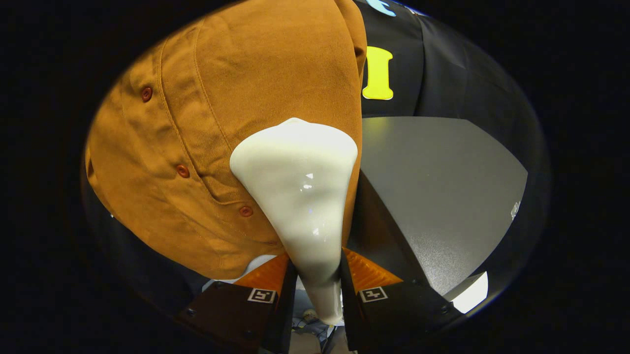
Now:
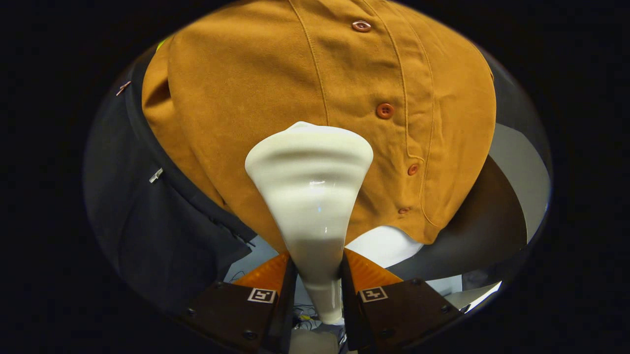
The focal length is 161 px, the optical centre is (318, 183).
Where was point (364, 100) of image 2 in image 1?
[165, 167]
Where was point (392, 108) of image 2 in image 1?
[184, 167]
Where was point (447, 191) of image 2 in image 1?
hidden
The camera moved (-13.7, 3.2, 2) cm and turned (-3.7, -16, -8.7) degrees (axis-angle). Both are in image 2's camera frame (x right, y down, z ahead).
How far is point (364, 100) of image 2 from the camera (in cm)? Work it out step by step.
Match in image 1: (165, 167)
Lens distortion: too large to triangulate
Depth ≈ 10.5 cm
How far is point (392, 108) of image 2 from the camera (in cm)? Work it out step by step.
Match in image 1: (184, 167)
Lens distortion: too large to triangulate
Depth ≈ 10.7 cm
